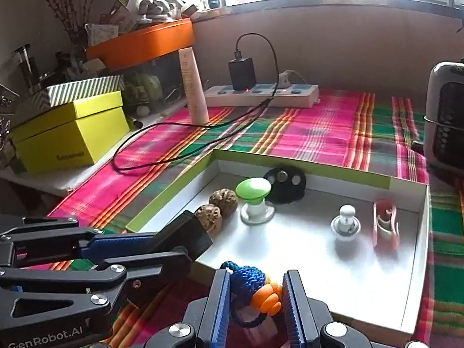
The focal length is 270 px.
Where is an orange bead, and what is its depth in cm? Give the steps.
Location: (256, 300)
Edge pixels: (252, 306), (270, 284)
Size in the image = √((270 − 252)² + (306 − 284)²) = 28 px
True size ≈ 1.2 cm
Distance = focal length × true size ÷ size in the image = 270 × 1.2 ÷ 28 = 11.6 cm
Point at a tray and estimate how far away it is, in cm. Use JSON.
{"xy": [372, 288], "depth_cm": 18.5}
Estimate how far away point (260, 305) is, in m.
0.11
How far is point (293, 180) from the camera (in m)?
0.27
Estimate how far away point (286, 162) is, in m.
0.28
